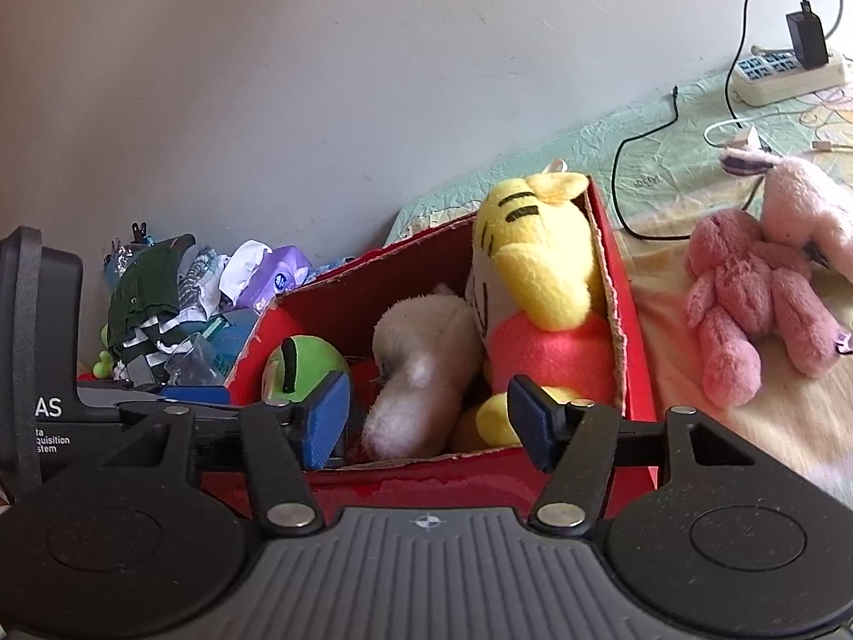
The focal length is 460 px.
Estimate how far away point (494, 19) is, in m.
0.58
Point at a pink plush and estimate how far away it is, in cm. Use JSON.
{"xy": [753, 289], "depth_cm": 23.8}
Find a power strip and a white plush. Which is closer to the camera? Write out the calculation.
Power strip: at (763, 80), depth ≈ 41.5 cm
White plush: at (427, 340), depth ≈ 27.6 cm
Depths: 27.6 < 41.5
Closer: white plush
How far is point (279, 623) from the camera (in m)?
0.04
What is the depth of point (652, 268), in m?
0.36
